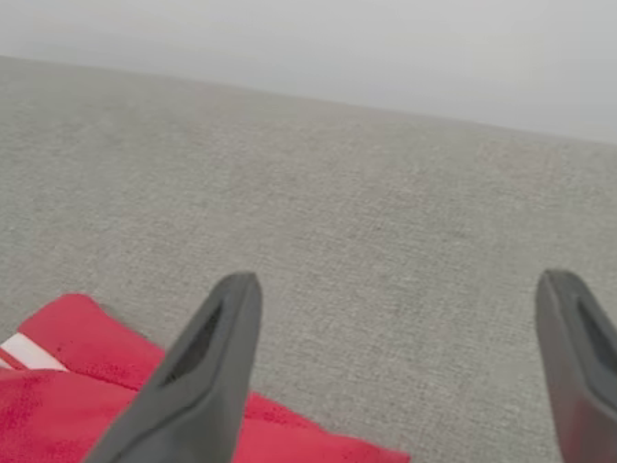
Range to the point at (4, 267), in centimeters? Roughly is fine.
39 cm
Which is farther away in this picture, the point at (129, 352) or the point at (609, 13)?
the point at (609, 13)
what depth is the point at (79, 252) at
Answer in centimeters. Roughly is fine.
39 cm
